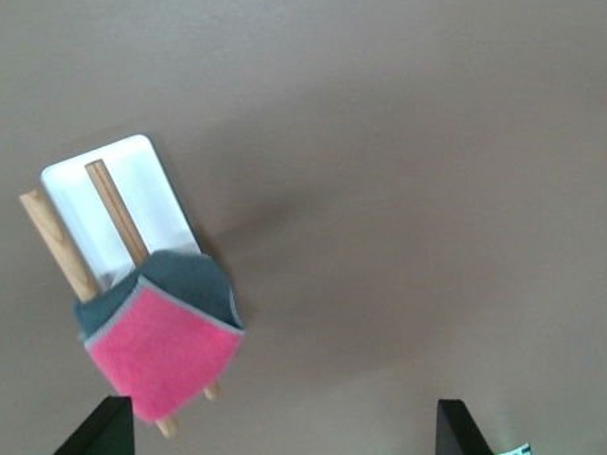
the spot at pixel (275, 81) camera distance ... 49.5 centimeters
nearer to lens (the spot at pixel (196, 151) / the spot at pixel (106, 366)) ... The spot at pixel (106, 366)
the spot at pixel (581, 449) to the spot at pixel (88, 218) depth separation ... 20.8 centimeters
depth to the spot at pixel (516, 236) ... 59.0 centimeters
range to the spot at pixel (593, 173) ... 57.7 centimeters
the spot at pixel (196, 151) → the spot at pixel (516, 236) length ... 37.2 centimeters
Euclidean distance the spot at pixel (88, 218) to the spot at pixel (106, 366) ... 16.1 centimeters
